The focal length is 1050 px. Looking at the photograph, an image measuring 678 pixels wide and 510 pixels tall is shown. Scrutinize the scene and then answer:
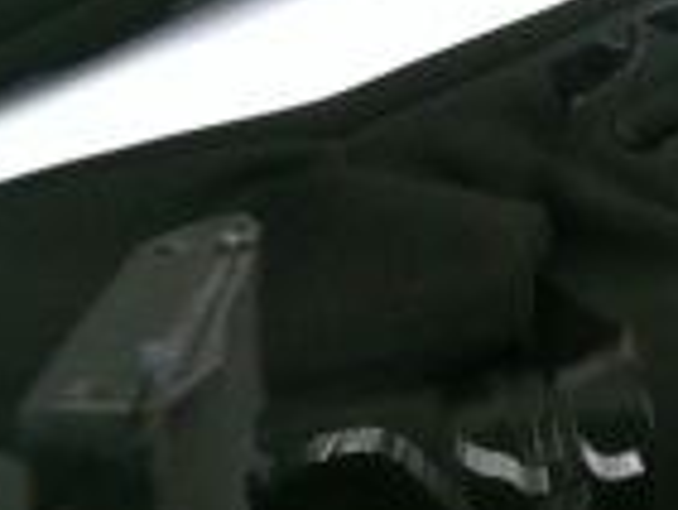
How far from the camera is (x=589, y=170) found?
0.474ft

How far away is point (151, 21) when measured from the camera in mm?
189

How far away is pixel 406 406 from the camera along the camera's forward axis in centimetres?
11.8

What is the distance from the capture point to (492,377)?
0.122m

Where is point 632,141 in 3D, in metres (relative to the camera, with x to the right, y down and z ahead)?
(0.044, -0.017, 0.154)

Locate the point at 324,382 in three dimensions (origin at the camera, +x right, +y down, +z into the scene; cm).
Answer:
(-0.1, 1.5, 12.2)

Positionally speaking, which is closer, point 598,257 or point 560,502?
point 560,502

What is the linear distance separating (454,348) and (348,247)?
0.81 inches

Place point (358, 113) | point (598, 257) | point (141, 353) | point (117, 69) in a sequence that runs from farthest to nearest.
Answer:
point (117, 69), point (358, 113), point (598, 257), point (141, 353)

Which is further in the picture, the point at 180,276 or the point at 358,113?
the point at 358,113

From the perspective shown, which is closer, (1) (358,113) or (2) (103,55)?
(1) (358,113)

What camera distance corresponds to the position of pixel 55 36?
0.185m

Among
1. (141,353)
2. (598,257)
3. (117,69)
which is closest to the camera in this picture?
(141,353)

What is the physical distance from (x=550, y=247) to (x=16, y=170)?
9.4cm

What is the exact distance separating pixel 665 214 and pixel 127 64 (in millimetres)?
100

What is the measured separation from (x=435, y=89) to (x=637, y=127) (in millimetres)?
32

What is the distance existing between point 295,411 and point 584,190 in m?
0.051

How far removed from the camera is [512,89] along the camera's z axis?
0.161 meters

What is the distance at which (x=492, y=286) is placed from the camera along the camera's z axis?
0.420ft

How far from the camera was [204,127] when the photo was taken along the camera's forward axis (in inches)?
6.54

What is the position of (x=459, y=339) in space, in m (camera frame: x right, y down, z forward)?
(0.015, 0.010, 0.125)

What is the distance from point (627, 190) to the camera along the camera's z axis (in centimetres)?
14.0

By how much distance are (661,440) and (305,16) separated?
0.107 metres
